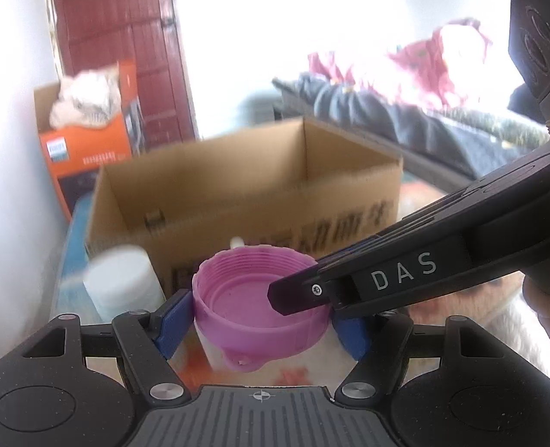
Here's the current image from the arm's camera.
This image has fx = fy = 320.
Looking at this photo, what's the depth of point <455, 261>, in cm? 7.0
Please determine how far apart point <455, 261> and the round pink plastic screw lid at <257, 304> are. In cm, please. 10.2
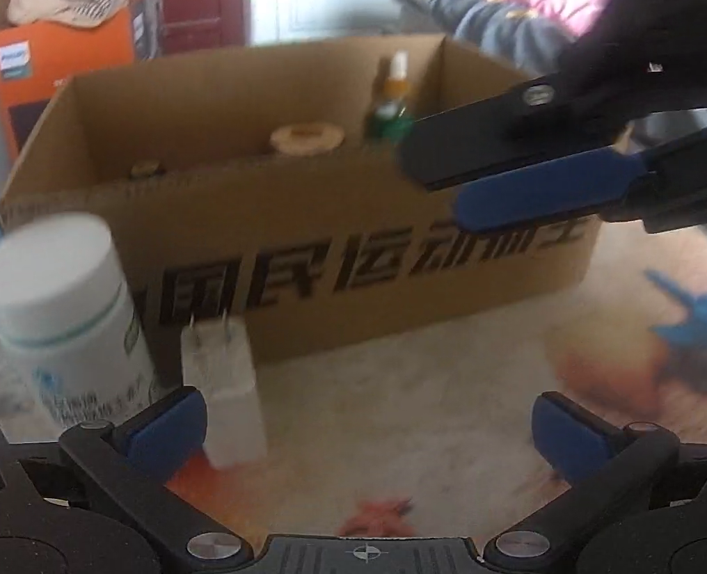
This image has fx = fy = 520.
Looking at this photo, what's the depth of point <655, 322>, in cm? 28.1
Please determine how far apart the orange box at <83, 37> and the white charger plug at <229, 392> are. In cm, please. 122.5
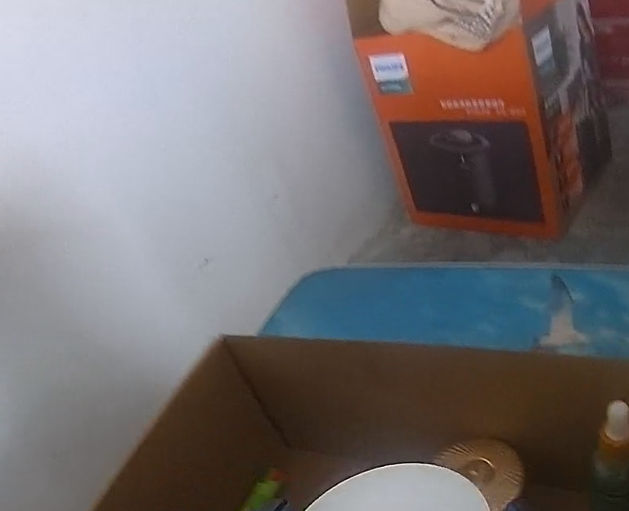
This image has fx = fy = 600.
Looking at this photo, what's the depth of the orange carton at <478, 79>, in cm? 118.4
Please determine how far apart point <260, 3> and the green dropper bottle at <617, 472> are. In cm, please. 118.5
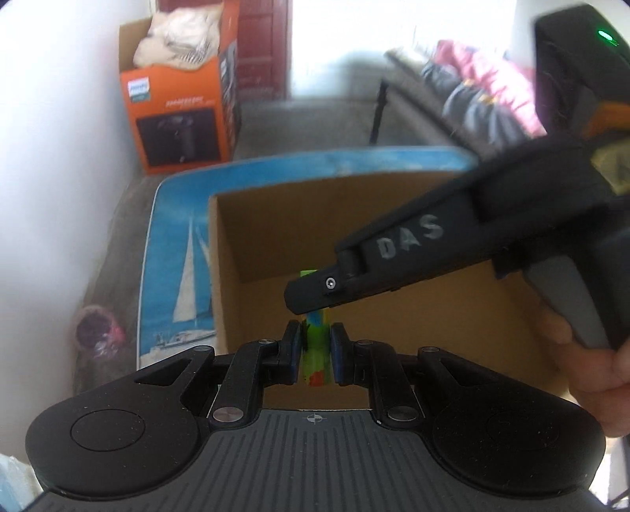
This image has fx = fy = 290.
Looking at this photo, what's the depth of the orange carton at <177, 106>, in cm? 93.3
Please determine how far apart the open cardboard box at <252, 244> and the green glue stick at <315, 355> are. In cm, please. 14.2
